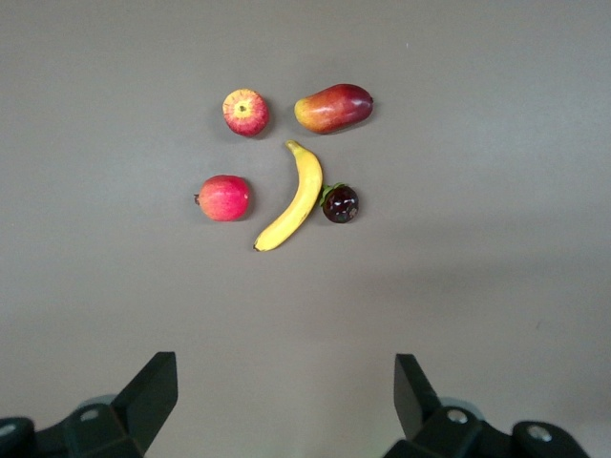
<question>gripper left or right of the dark purple fruit at x=338, y=199?</question>
<answer>left</answer>
<question>Should the gripper move down or up in the image to stay away from the banana?</question>
<answer>down</answer>
<question>Which 3D move takes the banana at x=287, y=223 to the dark purple fruit at x=338, y=199, stated as camera left/right, up/down and forward/back distances? Answer in centimetres.</question>
<answer>right: 8.1 cm, up: 3.7 cm, back: 2.1 cm</answer>
